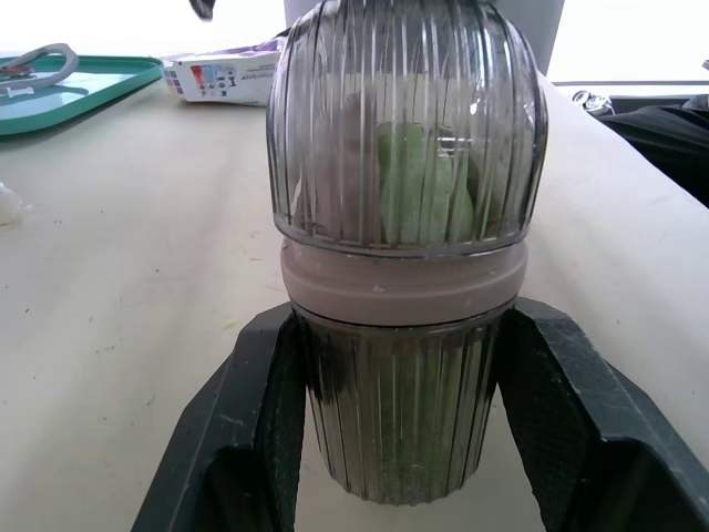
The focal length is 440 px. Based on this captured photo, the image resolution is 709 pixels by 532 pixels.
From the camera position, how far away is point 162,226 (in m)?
0.229

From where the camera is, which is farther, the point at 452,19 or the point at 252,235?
the point at 252,235

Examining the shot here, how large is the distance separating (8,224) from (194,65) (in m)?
0.210

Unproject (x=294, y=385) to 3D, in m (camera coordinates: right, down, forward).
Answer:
(-0.012, 0.020, 0.078)

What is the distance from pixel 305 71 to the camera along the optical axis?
0.066 metres

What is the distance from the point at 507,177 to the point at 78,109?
0.408 metres

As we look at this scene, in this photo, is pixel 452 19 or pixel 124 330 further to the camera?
pixel 124 330

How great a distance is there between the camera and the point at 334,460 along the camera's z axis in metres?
0.094

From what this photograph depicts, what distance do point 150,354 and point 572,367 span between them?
0.473 feet

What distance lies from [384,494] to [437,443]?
18 mm

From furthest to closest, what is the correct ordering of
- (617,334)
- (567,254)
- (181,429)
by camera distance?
(567,254)
(617,334)
(181,429)

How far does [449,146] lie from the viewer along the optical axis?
6.3 centimetres

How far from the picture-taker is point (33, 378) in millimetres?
151

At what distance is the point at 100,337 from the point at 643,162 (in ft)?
1.076

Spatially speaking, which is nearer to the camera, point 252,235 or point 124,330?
point 124,330

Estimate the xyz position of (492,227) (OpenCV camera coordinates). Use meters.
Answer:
(0.020, -0.006, 0.067)

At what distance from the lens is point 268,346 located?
0.071m

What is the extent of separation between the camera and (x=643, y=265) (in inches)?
7.85

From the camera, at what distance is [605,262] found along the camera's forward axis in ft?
0.662

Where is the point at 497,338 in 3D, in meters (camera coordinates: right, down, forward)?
(0.025, 0.012, 0.079)

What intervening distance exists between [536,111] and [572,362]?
3.8cm

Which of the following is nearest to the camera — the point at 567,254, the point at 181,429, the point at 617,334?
the point at 181,429

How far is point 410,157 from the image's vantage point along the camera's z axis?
2.44 inches
